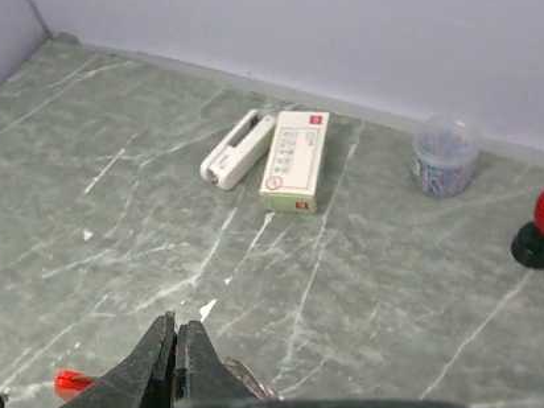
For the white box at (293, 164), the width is 5.5 centimeters.
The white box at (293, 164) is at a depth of 53.2 centimeters.
